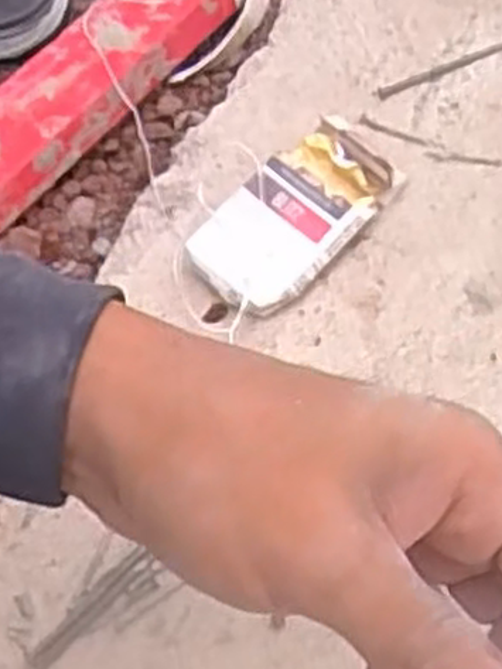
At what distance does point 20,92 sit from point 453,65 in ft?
0.78

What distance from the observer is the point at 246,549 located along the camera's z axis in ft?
0.68

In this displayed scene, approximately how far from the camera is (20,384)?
0.749 ft

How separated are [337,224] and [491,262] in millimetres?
77

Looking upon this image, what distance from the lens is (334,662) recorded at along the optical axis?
42.2 cm

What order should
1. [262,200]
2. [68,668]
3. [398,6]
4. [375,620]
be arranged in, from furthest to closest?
[398,6] → [262,200] → [68,668] → [375,620]

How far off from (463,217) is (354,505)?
31.4cm

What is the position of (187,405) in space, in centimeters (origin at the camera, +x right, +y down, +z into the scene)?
(-1.3, 1.5, 21.8)

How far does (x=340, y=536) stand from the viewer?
0.21 m

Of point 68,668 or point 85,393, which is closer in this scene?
point 85,393

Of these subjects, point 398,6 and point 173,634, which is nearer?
point 173,634

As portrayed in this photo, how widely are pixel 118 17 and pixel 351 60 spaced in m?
0.14

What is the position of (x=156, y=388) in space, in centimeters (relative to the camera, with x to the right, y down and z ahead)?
(-2.0, 1.1, 22.1)

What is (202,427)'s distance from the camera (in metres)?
0.22

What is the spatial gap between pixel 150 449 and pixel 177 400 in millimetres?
11

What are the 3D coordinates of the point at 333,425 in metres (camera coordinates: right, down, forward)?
(0.017, 0.019, 0.217)

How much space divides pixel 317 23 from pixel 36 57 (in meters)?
0.16

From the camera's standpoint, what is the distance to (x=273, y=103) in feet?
1.81

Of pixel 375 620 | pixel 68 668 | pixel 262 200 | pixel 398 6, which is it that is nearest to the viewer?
pixel 375 620

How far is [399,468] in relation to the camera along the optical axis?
21.9cm

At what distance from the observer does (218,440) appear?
21.5 cm

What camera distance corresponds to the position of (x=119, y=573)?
1.485 feet
